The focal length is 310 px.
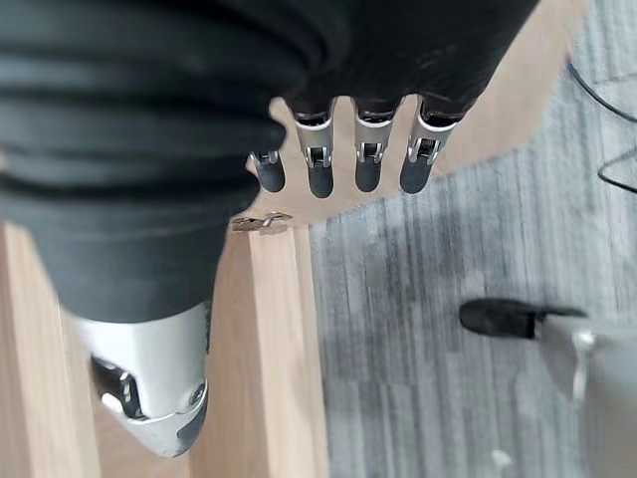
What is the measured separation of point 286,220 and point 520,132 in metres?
0.37

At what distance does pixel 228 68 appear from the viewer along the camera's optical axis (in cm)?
4.7

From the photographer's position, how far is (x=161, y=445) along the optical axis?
0.07m

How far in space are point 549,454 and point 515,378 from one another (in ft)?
0.43

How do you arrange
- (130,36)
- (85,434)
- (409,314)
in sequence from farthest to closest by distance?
1. (409,314)
2. (85,434)
3. (130,36)

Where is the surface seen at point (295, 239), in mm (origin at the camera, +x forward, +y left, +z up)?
(639, 16, 29)

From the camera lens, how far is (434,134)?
5.05 inches

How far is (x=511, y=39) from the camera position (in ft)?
0.22

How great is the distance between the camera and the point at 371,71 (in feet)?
0.24

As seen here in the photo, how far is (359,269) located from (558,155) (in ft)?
1.23

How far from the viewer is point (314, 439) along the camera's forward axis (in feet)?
2.10

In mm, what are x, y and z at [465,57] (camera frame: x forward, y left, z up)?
(71, -37, 44)

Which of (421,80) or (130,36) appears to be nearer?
(130,36)

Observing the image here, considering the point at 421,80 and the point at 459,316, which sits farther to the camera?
the point at 459,316

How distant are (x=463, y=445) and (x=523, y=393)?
0.472 ft

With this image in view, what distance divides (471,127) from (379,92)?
36.0cm

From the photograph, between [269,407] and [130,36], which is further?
[269,407]

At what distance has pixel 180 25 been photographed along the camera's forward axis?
4.1 cm

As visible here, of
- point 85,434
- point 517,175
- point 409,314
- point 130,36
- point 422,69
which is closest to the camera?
point 130,36

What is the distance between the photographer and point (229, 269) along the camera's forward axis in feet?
2.31

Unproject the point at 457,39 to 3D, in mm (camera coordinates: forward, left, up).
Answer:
(65, -32, 44)

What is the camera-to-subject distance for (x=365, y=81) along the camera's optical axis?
0.08 metres

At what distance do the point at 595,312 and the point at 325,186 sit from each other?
0.55 m
